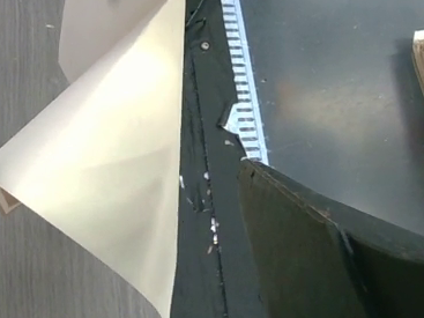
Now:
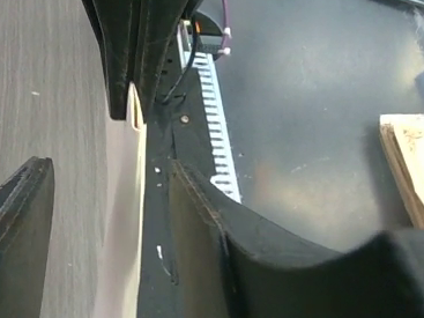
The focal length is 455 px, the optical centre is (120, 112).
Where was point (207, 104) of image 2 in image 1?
[228, 28]
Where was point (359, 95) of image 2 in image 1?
[393, 9]
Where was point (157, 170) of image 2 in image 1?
hidden
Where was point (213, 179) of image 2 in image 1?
[234, 107]
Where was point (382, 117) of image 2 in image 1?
[417, 33]
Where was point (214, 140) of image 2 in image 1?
[236, 66]
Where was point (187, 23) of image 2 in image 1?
out of view
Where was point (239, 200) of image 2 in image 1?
[261, 127]
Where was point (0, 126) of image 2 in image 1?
[16, 62]
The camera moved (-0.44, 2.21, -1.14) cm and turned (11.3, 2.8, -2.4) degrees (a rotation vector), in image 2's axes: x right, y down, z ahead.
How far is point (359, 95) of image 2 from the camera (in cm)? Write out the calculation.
Match in image 1: (393, 9)
Lens distortion: small
Without the rotation = (393, 9) rotated by (-11.3, -2.8, 2.4) degrees = (360, 112)
Disparity in y = 112 - 95 = 17 px
Pixels from centre = 112 - 112 = 0 px
Depth = (focal length * move down - pixels from centre * move ahead) / disparity = (455 * 2.21 - 0 * (-1.14)) / 17 = (1005.55 - 0) / 17 = 1005.55 / 17 = 59.1 cm
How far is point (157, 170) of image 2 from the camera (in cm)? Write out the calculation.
Match in image 1: hidden, so can't triangulate
Depth by eye ~ 49.8 cm
